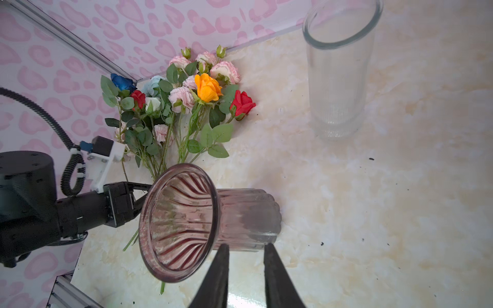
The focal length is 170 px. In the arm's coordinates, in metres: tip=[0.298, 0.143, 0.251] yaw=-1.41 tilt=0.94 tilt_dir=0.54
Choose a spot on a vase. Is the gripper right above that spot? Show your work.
Vase: at (186, 221)
Where the gripper would land: (306, 235)
Error right in the picture ≈ -0.104 m
Error up in the picture ≈ 0.019 m
Picture right, in the arm's axes = (cos(yaw), sin(yaw)) = (cos(-1.41), sin(-1.41)) = (0.160, -0.987)
Picture up, in the arm's axes = (-sin(yaw), cos(yaw)) = (0.987, 0.160)
Move = error right · picture right + error up · picture up = -0.104 · (0.160, -0.987) + 0.019 · (0.987, 0.160) = (0.002, 0.106) m
Target = tip + move = (0.298, 0.143) + (0.002, 0.106) = (0.300, 0.249) m
Distance to move = √(0.002² + 0.106²) = 0.106 m
Lined up (within 0.02 m)? 0.106 ≥ 0.02, so no
